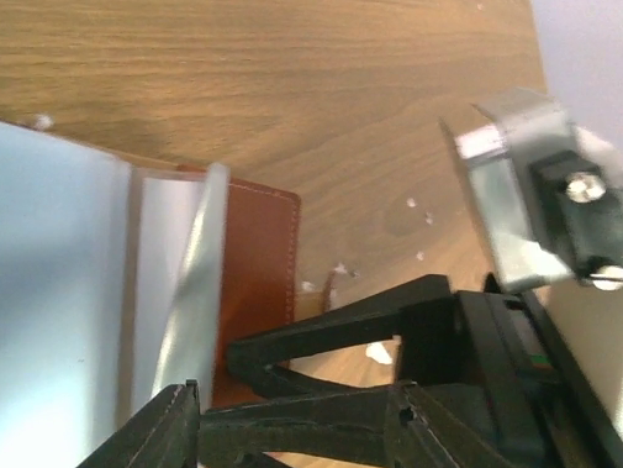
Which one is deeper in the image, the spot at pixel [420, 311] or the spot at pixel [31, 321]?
the spot at pixel [420, 311]
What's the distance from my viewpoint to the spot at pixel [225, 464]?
5.2 inches
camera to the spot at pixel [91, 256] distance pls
5.4 inches
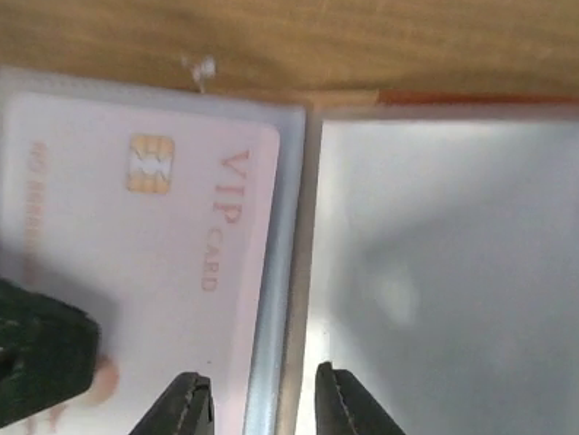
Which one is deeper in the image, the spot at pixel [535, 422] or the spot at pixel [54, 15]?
the spot at pixel [54, 15]
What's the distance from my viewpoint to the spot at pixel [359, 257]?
4.9 inches
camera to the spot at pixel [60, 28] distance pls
5.9 inches
